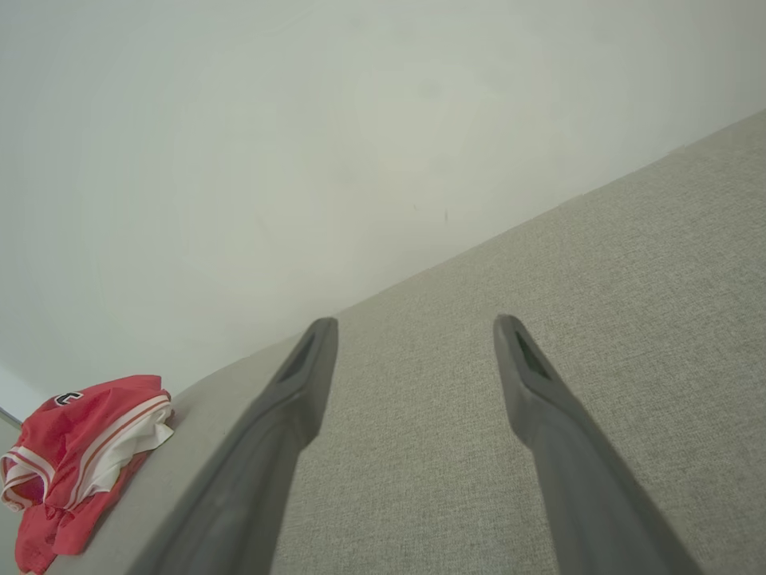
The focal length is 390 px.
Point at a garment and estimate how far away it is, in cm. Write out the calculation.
Pixel: (78, 456)
Opposite edges: (23, 424), (119, 497)
Apparent size = sqrt((119 - 23)^2 + (497 - 424)^2) = 121 px
Real size ≈ 13.5 cm
Depth = focal length * real size / apparent size = 390 * 13.5 / 121 = 43.5 cm
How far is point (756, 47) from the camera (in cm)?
45.8
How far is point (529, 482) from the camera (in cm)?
19.9
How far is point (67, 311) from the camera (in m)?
0.811
